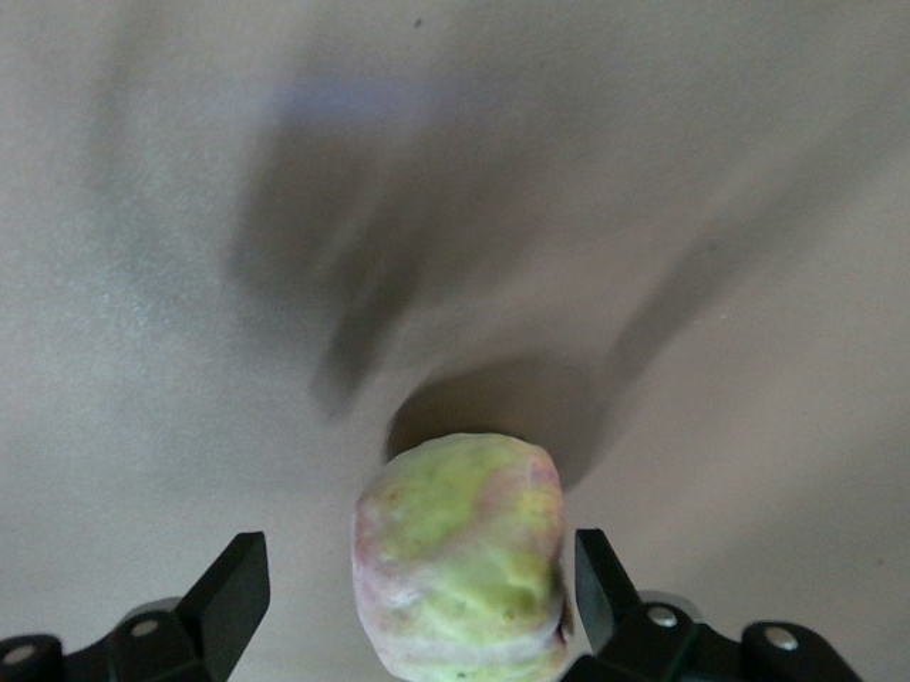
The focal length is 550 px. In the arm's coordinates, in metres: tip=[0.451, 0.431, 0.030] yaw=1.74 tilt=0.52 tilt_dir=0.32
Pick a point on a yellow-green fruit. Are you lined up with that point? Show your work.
Yellow-green fruit: pixel (462, 561)
Going straight down, the gripper lands at: (422, 543)
Offset right in the image ≈ 0.010 m
Offset up in the image ≈ 0.019 m (measured parallel to the ground, though from here the point appears below the landing spot)
Image right, in the arm's axes = (cos(yaw), sin(yaw)) = (cos(1.74), sin(1.74)) = (-0.168, 0.986)
Image up, in the arm's axes = (-sin(yaw), cos(yaw)) = (-0.986, -0.168)
Move = offset right · image right + offset up · image up = 0.010 · (-0.168, 0.986) + 0.019 · (-0.986, -0.168) = (-0.020, 0.007) m
Target = tip + move = (0.451, 0.431) + (-0.020, 0.007) = (0.431, 0.438) m
Distance to move = √((-0.020)² + 0.007²) = 0.021 m
Lined up (within 0.02 m)? 0.021 ≥ 0.02, so no
